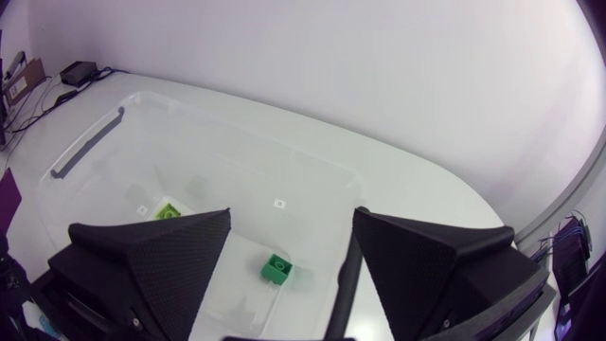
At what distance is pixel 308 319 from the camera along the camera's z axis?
0.228 m

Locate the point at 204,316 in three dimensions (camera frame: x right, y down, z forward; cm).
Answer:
(-11.4, 20.0, 20.3)

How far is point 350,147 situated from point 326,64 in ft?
0.648

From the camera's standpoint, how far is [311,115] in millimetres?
550

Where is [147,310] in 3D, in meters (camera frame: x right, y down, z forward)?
(-0.041, 0.042, 0.038)

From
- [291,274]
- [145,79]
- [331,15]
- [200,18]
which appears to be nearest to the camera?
[291,274]

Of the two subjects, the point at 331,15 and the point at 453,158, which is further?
the point at 453,158

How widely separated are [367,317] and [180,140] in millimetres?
345

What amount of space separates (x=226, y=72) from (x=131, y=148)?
14.56 inches

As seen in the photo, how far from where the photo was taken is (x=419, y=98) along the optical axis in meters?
0.434

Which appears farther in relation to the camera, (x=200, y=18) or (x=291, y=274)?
(x=200, y=18)

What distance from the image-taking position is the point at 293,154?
18.7 centimetres

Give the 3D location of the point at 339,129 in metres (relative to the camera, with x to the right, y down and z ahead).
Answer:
(0.113, -0.076, 0.530)

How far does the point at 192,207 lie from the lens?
0.303 meters

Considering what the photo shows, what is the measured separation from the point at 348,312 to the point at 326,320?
7.29 inches

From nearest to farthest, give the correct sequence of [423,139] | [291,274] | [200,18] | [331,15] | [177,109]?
[177,109], [291,274], [331,15], [200,18], [423,139]

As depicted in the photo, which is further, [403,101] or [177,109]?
[403,101]

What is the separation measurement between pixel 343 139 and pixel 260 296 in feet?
1.258

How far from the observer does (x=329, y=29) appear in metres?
0.387

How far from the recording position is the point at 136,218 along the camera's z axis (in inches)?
10.55

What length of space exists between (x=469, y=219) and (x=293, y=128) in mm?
513

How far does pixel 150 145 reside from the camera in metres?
0.243

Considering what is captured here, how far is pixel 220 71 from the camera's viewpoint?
51.9 cm
